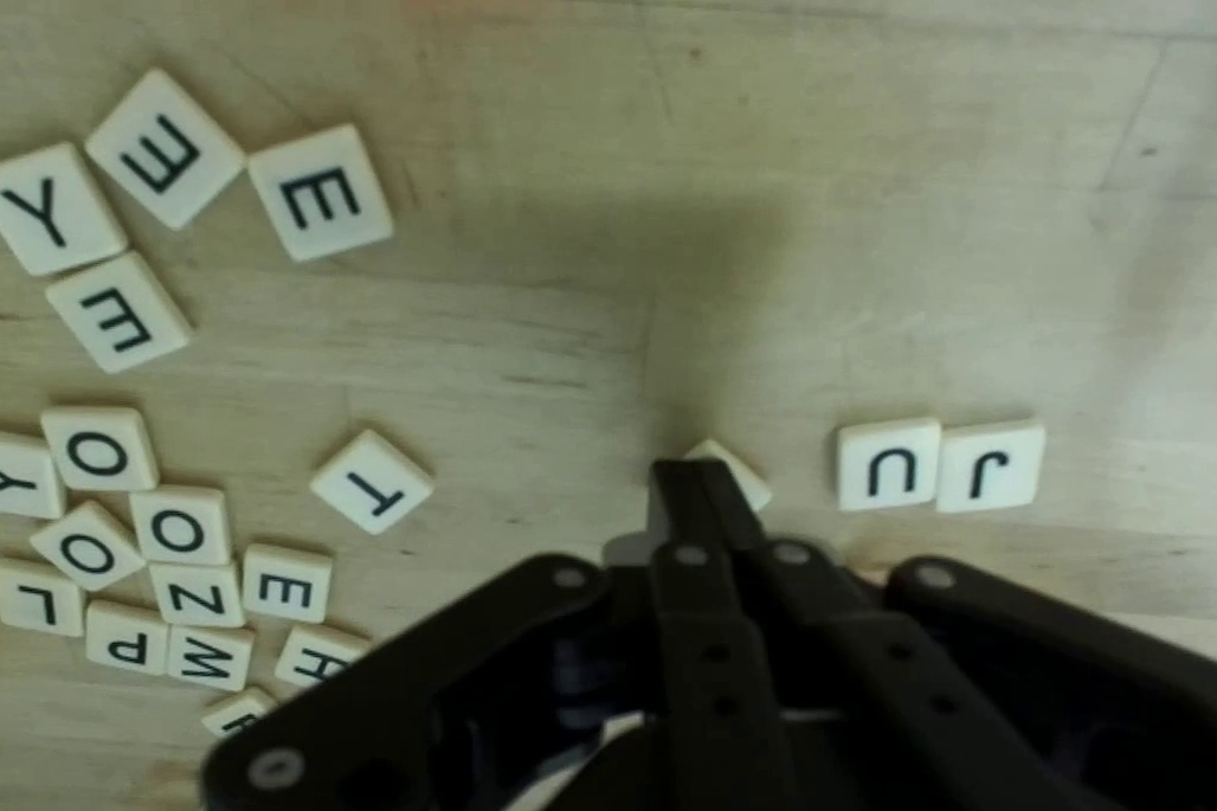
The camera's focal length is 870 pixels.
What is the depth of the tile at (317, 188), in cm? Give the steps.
Physical span ≈ 1.8 cm
Edges: (301, 139), (338, 251)
Apparent span = √((338 - 301)² + (251 - 139)²) = 118 px
Distance from the camera = focal length · physical span / apparent span = 870 · 1.8 / 118 = 13.3 cm
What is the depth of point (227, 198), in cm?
14.6
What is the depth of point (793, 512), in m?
0.18
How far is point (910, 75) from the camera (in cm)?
13.1
